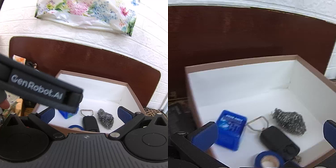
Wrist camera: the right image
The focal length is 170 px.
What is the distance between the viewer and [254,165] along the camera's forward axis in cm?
29.3

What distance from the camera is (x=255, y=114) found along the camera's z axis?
1.355 feet

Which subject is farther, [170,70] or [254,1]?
[254,1]

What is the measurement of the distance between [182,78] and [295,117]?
11.17 inches

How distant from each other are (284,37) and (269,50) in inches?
2.18

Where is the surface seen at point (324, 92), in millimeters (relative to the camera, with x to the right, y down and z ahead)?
(180, 22, 389)

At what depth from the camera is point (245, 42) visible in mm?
405

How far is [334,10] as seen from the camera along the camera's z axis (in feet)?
1.752

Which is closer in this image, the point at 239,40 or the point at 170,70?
the point at 170,70

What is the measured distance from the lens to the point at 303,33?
46.8 cm

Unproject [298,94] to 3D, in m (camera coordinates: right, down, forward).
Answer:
(0.137, 0.031, 0.479)

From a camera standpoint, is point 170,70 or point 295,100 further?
point 295,100

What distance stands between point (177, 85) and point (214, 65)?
0.378ft

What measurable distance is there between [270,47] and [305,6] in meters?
0.188

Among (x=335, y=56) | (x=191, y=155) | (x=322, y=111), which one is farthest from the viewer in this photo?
(x=335, y=56)

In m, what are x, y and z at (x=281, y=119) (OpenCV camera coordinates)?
(0.065, 0.080, 0.369)

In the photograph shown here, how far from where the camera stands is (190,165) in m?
0.064

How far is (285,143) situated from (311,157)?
73mm

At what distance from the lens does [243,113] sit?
0.410 meters

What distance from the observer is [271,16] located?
39.4cm

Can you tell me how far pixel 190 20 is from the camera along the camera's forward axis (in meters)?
0.316

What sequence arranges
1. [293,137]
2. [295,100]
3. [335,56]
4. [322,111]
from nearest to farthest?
[293,137]
[322,111]
[295,100]
[335,56]

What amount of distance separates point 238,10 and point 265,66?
0.158 meters
